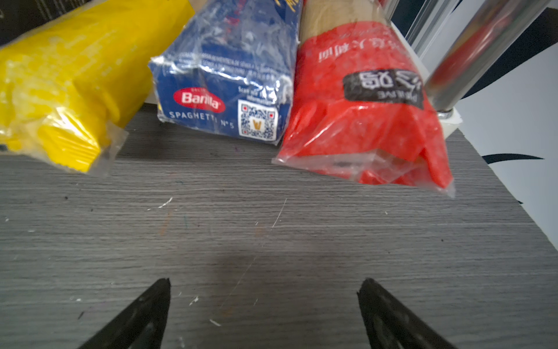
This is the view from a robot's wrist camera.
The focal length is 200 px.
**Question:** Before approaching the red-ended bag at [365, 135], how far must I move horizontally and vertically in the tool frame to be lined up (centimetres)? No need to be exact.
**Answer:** 4 centimeters to the right, then 7 centimeters up.

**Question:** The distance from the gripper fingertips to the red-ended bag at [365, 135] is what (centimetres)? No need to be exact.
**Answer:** Around 8 centimeters.

